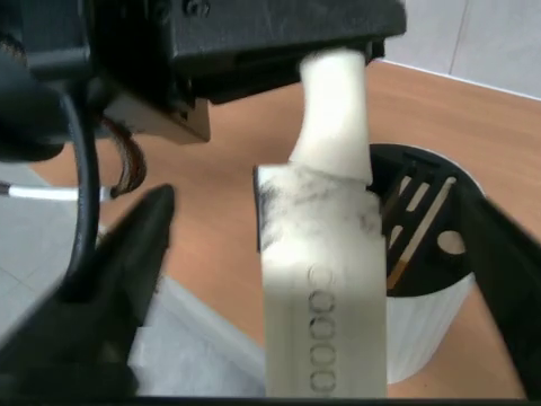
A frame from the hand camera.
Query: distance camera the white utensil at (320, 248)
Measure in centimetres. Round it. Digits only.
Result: 12
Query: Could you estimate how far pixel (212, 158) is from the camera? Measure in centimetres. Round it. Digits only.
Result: 64
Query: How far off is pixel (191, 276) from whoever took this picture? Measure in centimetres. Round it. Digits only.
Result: 49
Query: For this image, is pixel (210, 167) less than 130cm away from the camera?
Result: Yes
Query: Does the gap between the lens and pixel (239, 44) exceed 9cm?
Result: Yes
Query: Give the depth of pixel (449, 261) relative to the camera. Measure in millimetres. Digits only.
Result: 235
